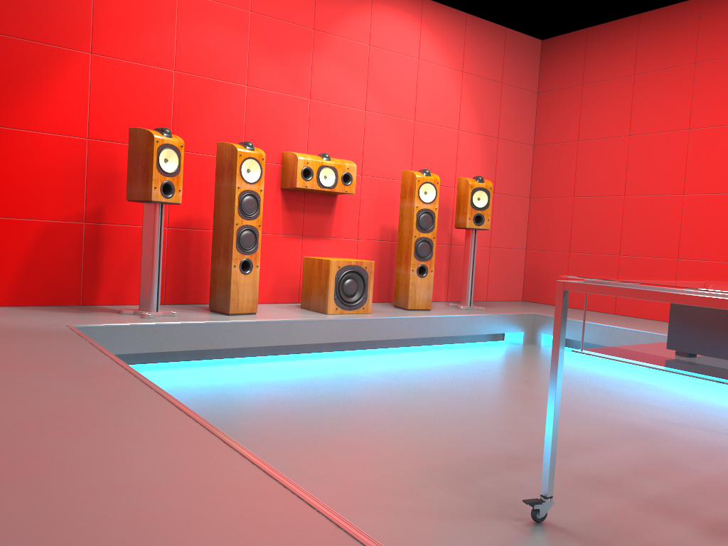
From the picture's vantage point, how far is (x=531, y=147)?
604 centimetres

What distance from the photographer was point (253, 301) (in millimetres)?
3873

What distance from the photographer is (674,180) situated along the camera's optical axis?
4938 millimetres

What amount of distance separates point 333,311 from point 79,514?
3.06 meters

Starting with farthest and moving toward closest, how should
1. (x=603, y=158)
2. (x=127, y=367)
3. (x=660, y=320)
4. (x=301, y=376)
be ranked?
(x=603, y=158)
(x=660, y=320)
(x=301, y=376)
(x=127, y=367)

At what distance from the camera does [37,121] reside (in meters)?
3.59

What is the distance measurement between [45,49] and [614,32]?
14.5 feet

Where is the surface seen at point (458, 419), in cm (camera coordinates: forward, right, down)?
(274, 41, 64)

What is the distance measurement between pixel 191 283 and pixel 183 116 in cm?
109

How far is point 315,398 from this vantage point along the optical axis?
2944 mm

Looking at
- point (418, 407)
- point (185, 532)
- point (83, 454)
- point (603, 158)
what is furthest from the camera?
point (603, 158)

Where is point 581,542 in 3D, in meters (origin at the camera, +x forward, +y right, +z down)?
(1.65, 0.57, 0.70)

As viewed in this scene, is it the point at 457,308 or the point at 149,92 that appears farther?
the point at 457,308

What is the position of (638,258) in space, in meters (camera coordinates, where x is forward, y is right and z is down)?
(5.17, 2.25, -0.12)

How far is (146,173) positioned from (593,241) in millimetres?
3811

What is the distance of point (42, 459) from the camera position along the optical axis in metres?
1.33

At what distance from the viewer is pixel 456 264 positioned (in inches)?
220

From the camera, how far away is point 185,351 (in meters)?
3.59

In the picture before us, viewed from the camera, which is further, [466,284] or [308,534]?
[466,284]

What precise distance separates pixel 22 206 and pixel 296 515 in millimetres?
3153

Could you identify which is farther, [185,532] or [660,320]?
[660,320]

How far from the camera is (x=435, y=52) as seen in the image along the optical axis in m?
5.26

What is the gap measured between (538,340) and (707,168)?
1793 mm
